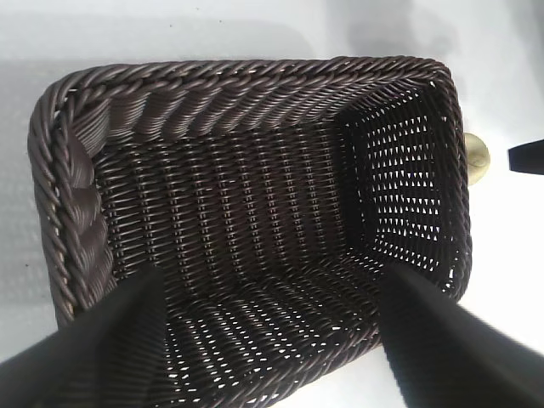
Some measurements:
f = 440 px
Depth of the surface at (19, 63) from the viewer, in centimeters? Answer in JSON. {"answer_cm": 26.4}
The surface at (59, 117) from the surface at (6, 334), distance, in centimeters? Answer in JSON. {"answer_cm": 15.2}
What's the camera depth reading for the surface at (471, 147), in centimeters? Answer in JSON. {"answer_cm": 44.7}
which one closer to camera, the surface at (185, 379) or the surface at (364, 118)? Answer in JSON. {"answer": "surface at (185, 379)"}
I want to know how far the surface at (471, 147) is from the surface at (185, 379). Answer in centimeters. Answer in JSON. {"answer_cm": 35.3}
So how far away from us is the surface at (6, 334) in this picture, in centimeters? Answer in JSON. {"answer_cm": 26.2}
